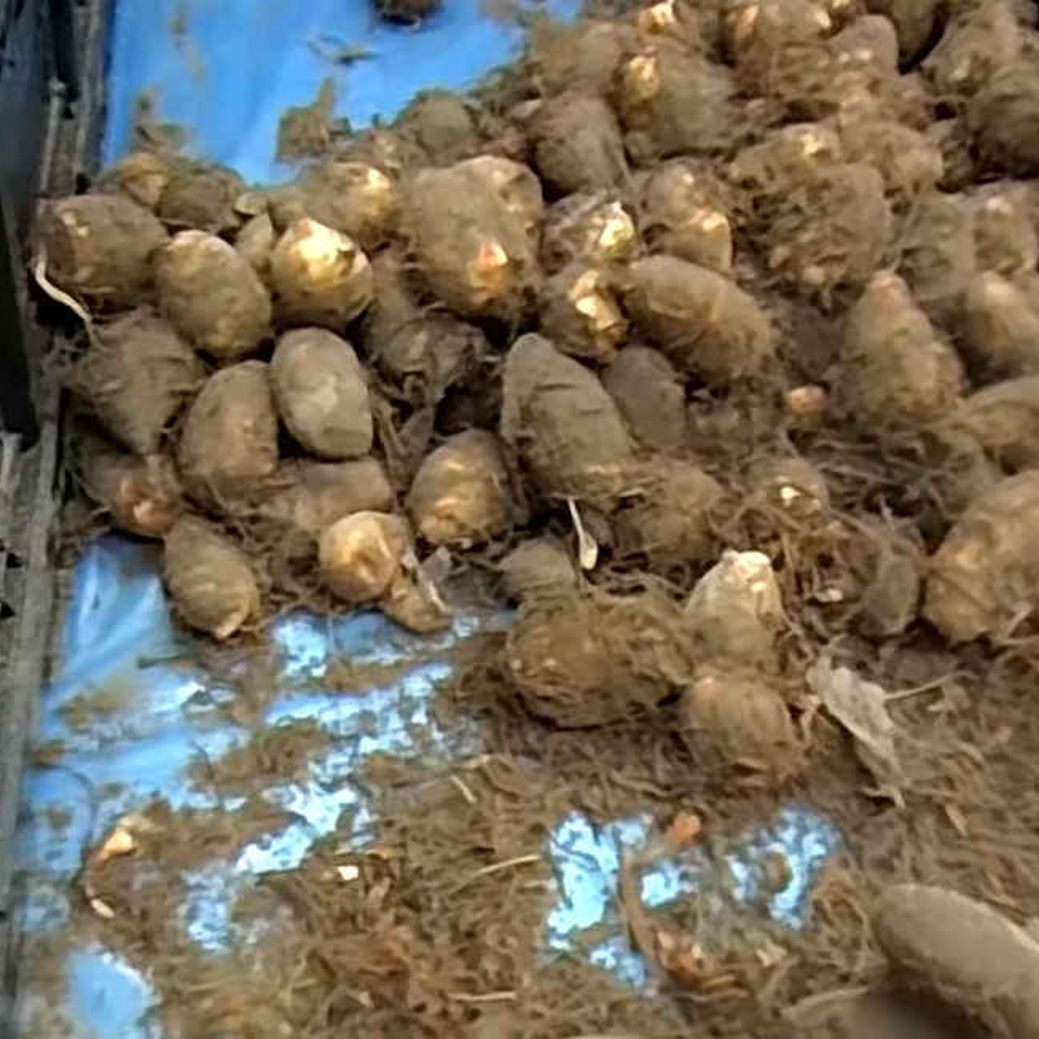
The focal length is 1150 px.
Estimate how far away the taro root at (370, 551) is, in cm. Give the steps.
Edge pixels: (316, 551), (411, 550)
True size ~ 3.4 cm
Size in the image = sqrt((411 - 316)**2 + (551 - 550)**2) = 95 px
Distance from the camera = focal length * true size / size in the image = 1150 * 3.4 / 95 = 41.2 cm
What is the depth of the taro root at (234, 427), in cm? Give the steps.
Edge pixels: (230, 365), (229, 514)
True size ~ 5.3 cm
Size in the image = sqrt((230 - 229)**2 + (514 - 365)**2) = 149 px
Distance from the camera = focal length * true size / size in the image = 1150 * 5.3 / 149 = 40.9 cm
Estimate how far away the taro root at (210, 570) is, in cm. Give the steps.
Edge pixels: (210, 524), (211, 637)
True size ~ 4.0 cm
Size in the image = sqrt((211 - 210)**2 + (637 - 524)**2) = 113 px
Distance from the camera = focal length * true size / size in the image = 1150 * 4.0 / 113 = 40.7 cm
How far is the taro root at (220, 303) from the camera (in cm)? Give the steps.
Edge pixels: (163, 245), (258, 348)
True size ~ 5.1 cm
Size in the image = sqrt((258 - 163)**2 + (348 - 245)**2) = 140 px
Distance from the camera = focal length * true size / size in the image = 1150 * 5.1 / 140 = 41.9 cm
